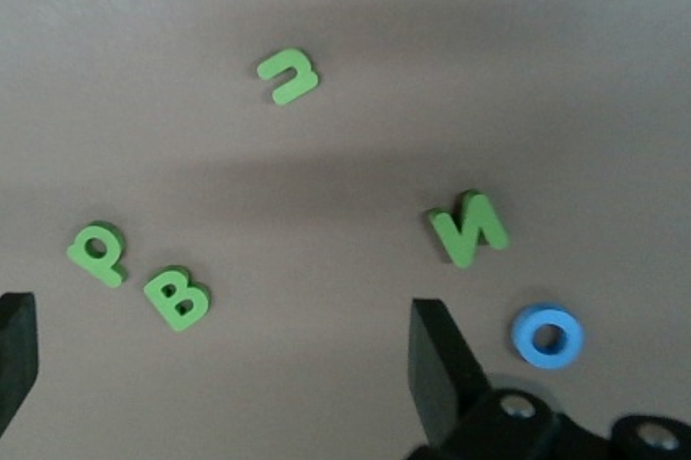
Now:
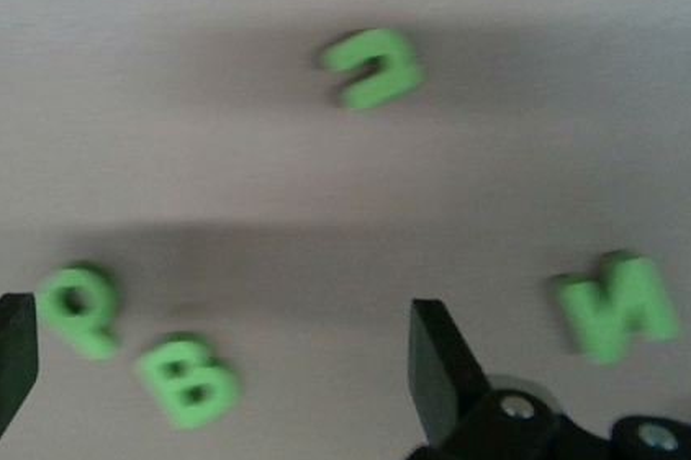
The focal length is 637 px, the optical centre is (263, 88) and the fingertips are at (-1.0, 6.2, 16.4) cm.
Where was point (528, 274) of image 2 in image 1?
[409, 210]
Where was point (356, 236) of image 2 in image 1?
[288, 190]
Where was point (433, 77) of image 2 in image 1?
[329, 79]
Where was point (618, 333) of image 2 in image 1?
[470, 247]
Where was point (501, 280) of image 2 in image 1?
[391, 216]
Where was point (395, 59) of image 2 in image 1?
[301, 70]
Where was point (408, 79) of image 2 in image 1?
[311, 82]
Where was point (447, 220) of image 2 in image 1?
[349, 175]
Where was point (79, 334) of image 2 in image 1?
[99, 271]
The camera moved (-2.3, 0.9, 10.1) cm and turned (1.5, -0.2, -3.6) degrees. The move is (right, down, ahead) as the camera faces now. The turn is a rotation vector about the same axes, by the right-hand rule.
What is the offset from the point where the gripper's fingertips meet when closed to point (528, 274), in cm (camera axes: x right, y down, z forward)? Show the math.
Match in image 1: (409, 210)
Lens distortion: small
With the camera's turn undone = (409, 210) rotated by (-1.5, 0.2, 3.6) degrees = (404, 237)
Shift in x = 404 - 528 = -124 px
Pixels from centre = 404 - 263 = 141 px
Depth = (focal length · move right - pixels from centre · move ahead) / shift = (637 · (-2.3) - 141 · 10.1) / (-124) = (-1465.1 - 1424.1) / (-124) = -2889.2 / (-124) = 23.3 cm
Right of the camera = (x - centre x) · depth / focal length = (528 - 263) · 23.3 / 637 = 9.7 cm
Down from the camera = (y - centre y) · depth / focal length = (274 - 88) · 23.3 / 637 = 6.8 cm
From the fingertips = (right, down, depth) - fingertips = (9.7, 6.8, 23.3) - (-1.0, 6.2, 16.4) = (10.7, 0.6, 6.9) cm
Between the fingers? no
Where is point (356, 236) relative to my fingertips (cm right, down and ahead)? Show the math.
Match in image 1: (288, 190)
Lens distortion: small
With the camera's turn undone = (288, 190) rotated by (-1.5, 0.2, 3.6) degrees = (283, 209)
Shift in x = 283 - 356 = -73 px
Pixels from centre = 283 - 263 = 20 px
Depth = (focal length · move right - pixels from centre · move ahead) / shift = (637 · (-2.3) - 20 · 10.1) / (-73) = (-1465.1 - 202) / (-73) = -1667.1 / (-73) = 22.8 cm
Right of the camera = (x - centre x) · depth / focal length = (356 - 263) · 22.8 / 637 = 3.3 cm
Down from the camera = (y - centre y) · depth / focal length = (236 - 88) · 22.8 / 637 = 5.3 cm
From the fingertips = (right, down, depth) - fingertips = (3.3, 5.3, 22.8) - (-1.0, 6.2, 16.4) = (4.3, -0.9, 6.4) cm
Between the fingers? no
